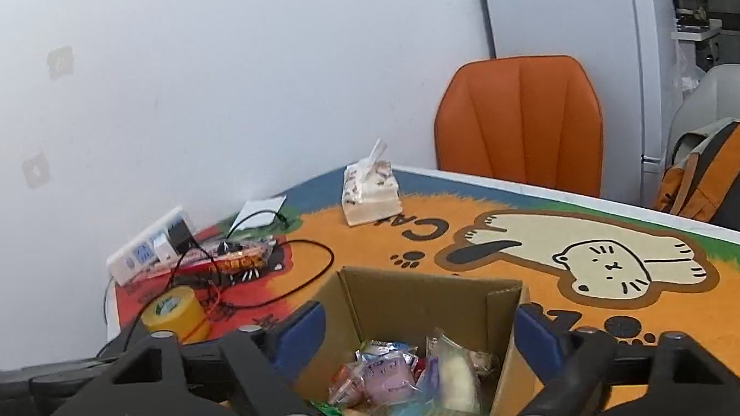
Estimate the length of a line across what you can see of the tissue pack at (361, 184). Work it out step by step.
Physical size ≈ 8.7 cm
Edges: (342, 190), (394, 176)
Size in pixels = √((394 - 342)² + (190 - 176)²) = 54 px
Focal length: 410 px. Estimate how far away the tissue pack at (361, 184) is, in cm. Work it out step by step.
Distance from the camera = focal length × physical size / size in pixels = 410 × 8.7 / 54 = 66.1 cm
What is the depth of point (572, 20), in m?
0.991
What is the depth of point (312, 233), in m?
0.638
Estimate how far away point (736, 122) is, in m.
0.648
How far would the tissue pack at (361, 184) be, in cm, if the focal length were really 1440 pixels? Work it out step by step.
Distance from the camera = focal length × physical size / size in pixels = 1440 × 8.7 / 54 = 232.0 cm
